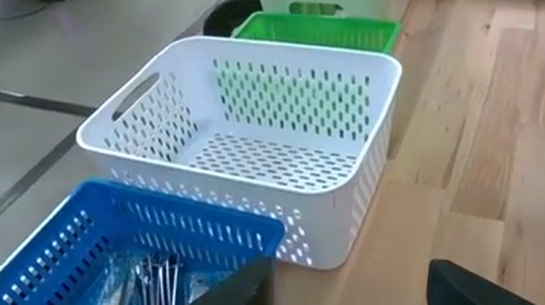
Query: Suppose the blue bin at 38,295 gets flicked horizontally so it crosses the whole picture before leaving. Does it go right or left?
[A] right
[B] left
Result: [A] right
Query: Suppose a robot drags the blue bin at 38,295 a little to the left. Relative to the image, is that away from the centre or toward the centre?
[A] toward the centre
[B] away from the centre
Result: [B] away from the centre
